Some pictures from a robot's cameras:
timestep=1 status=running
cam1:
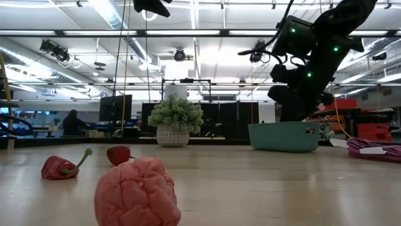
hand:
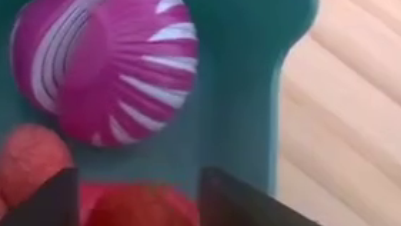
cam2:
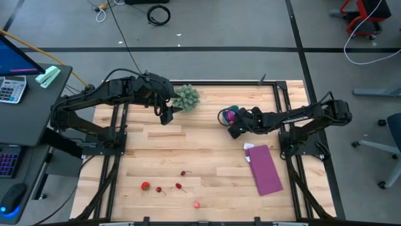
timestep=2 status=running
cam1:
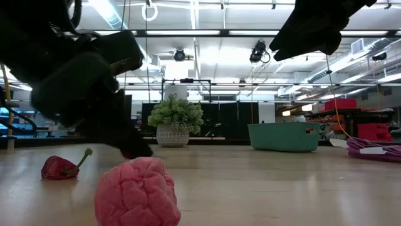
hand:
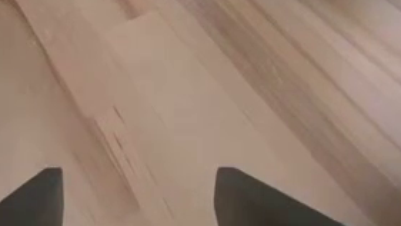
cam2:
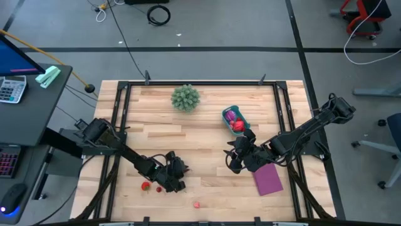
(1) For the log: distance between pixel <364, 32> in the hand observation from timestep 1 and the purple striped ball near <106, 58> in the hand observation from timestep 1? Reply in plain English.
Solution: Going straight from pixel <364, 32> in the hand observation from timestep 1 to the purple striped ball near <106, 58> in the hand observation from timestep 1 covers 13.3 centimeters.
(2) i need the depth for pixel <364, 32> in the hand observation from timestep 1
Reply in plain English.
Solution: The camera sees pixel <364, 32> in the hand observation from timestep 1 at a depth of 21.7 centimeters.
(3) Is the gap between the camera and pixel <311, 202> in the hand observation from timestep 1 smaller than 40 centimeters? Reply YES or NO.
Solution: YES
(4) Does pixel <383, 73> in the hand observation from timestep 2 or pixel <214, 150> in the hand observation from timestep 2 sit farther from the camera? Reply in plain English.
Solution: Comparing pixel <214, 150> in the hand observation from timestep 2 and pixel <383, 73> in the hand observation from timestep 2, the more distant object is pixel <383, 73> in the hand observation from timestep 2.
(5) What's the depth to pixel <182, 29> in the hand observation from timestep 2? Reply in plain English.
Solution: The camera's distance to pixel <182, 29> in the hand observation from timestep 2 comes out to 36.0 centimeters.
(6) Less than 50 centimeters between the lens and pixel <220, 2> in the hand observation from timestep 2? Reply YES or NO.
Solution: YES
